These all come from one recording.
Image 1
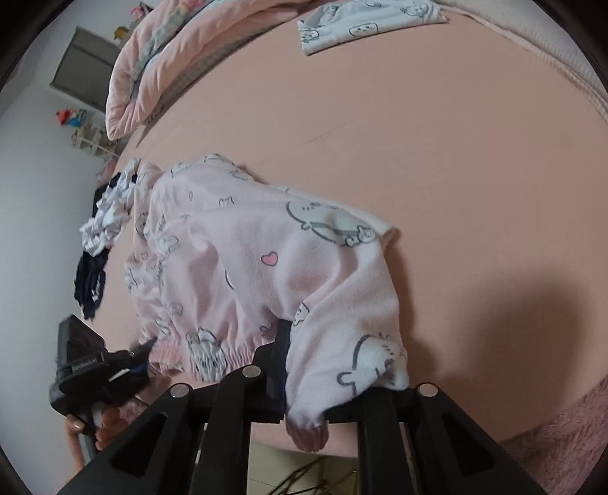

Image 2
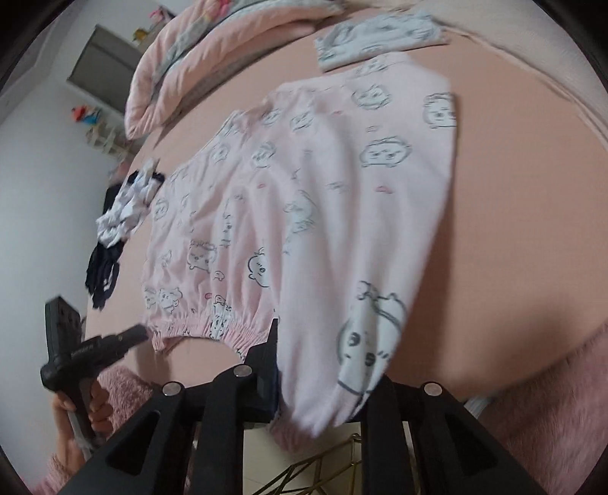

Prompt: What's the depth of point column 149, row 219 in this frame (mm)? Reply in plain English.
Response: That's 451 millimetres.

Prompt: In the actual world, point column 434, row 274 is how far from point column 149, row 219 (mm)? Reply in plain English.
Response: It comes to 557 millimetres.

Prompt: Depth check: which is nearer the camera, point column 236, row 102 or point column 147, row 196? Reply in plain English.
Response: Pretty sure it's point column 236, row 102.

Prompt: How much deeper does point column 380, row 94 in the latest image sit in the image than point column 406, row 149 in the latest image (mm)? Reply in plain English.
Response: Point column 380, row 94 in the latest image is farther by 38 millimetres.

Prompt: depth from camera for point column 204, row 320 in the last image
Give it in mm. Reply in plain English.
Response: 220 millimetres.

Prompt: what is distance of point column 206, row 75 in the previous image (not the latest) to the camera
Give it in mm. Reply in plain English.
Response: It's about 491 millimetres away.

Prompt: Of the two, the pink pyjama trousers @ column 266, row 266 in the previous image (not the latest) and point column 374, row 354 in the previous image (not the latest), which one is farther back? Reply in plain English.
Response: Looks like the pink pyjama trousers @ column 266, row 266 in the previous image (not the latest).

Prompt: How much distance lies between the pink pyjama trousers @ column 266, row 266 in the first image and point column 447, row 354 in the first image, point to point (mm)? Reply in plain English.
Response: It's about 100 millimetres.

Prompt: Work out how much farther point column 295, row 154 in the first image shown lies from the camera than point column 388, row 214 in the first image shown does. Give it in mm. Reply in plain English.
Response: It's 47 millimetres deeper.

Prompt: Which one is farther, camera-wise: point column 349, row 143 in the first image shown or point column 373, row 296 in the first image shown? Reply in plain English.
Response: Probably point column 349, row 143 in the first image shown.

